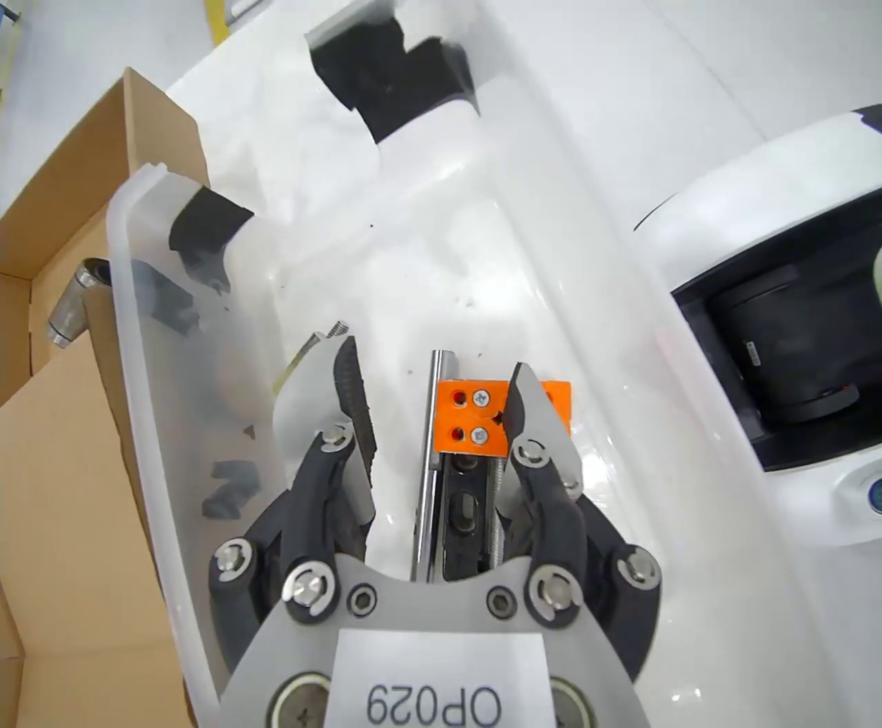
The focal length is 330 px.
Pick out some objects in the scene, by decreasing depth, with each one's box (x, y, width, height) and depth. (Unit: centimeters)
- metal cylinder: [46, 258, 65, 90], 24.9 cm
- translucent plastic bin: [107, 2, 741, 726], 19.9 cm
- orange metal block: [433, 380, 138, 77], 13.6 cm
- metal screw: [470, 427, 19, 18], 13.3 cm
- metal screw: [216, 545, 27, 27], 7.2 cm
- metal screw: [617, 547, 44, 44], 6.9 cm
- metal screw: [486, 586, 31, 34], 6.2 cm
- metal screw: [347, 583, 30, 35], 6.1 cm
- metal screw: [292, 571, 33, 36], 5.9 cm
- metal screw: [540, 574, 33, 37], 5.9 cm
- metal screw: [269, 674, 61, 54], 4.9 cm

